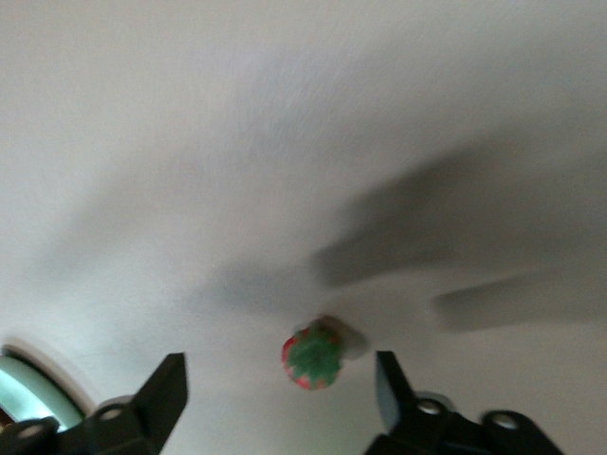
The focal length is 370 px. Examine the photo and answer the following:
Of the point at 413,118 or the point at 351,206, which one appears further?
the point at 351,206

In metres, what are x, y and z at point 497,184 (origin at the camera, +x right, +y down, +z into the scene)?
(0.068, -0.016, 0.129)

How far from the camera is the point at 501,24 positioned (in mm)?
107

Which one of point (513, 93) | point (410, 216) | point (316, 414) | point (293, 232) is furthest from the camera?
point (316, 414)

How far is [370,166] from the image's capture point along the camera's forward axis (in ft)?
0.48

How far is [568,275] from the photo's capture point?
133 mm

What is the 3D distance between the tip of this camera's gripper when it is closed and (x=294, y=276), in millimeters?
46

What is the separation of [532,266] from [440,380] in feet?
0.27

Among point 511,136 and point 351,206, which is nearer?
point 511,136

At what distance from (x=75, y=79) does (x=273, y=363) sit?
203mm

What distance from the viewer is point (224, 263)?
0.702 feet

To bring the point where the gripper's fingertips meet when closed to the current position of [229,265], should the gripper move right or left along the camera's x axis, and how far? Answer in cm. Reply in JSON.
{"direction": "left", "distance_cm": 3.3}

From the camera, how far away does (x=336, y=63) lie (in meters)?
0.13

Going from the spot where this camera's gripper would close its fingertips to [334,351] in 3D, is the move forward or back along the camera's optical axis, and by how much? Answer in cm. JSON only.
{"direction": "forward", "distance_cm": 3.8}

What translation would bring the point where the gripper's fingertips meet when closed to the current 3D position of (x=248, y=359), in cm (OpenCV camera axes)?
(-2.9, 3.1, 8.9)

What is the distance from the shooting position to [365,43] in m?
0.12

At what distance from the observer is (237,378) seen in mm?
272

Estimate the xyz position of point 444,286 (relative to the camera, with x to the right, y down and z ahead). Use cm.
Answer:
(6.0, 2.5, 15.8)

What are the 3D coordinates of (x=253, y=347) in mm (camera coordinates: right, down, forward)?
(-35, 78, 242)

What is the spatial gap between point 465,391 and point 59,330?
1.292 ft

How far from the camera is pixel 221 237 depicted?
0.668ft

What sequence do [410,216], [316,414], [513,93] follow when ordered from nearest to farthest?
[513,93] < [410,216] < [316,414]

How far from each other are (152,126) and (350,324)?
0.14 meters

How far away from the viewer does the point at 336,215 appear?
164mm

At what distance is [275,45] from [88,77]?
0.372ft

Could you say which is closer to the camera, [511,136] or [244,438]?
[511,136]

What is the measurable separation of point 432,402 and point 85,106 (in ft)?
0.72
